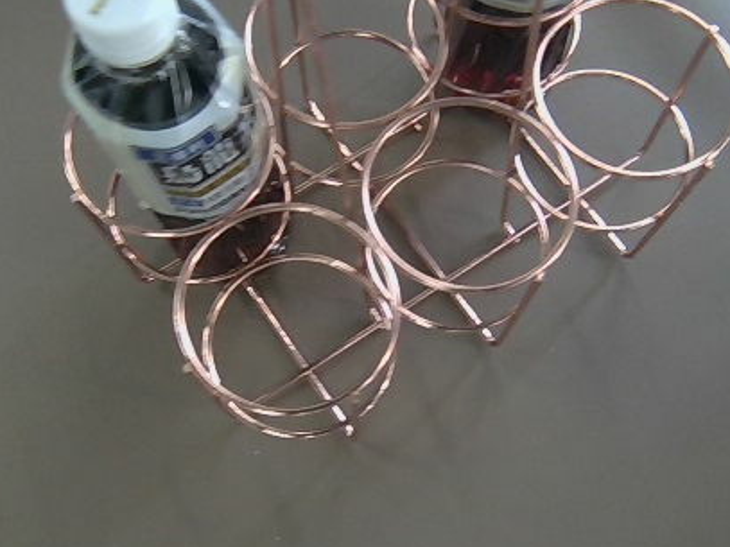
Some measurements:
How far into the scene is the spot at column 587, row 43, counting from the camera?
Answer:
~19.5 inches
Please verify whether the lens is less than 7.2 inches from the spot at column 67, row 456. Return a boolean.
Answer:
false
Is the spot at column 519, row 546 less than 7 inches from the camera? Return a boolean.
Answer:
false
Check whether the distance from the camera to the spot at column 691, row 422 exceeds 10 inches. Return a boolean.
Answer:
true
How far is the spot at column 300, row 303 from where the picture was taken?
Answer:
~17.5 inches
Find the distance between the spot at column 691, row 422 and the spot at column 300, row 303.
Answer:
~8.3 inches
